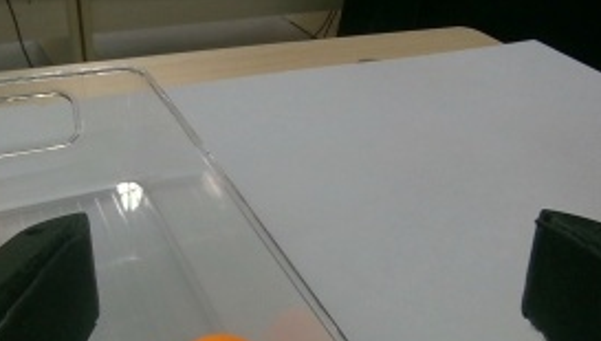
the point at (263, 273) depth value: 174 millimetres
depth reading for the point at (95, 29): 1437 millimetres
the point at (494, 203) depth value: 347 millimetres
Euclidean distance the point at (263, 273) to the point at (370, 185): 177 millimetres
nearer the camera, the point at (529, 227) or the point at (452, 1): The point at (529, 227)
the point at (254, 185) depth: 314 millimetres
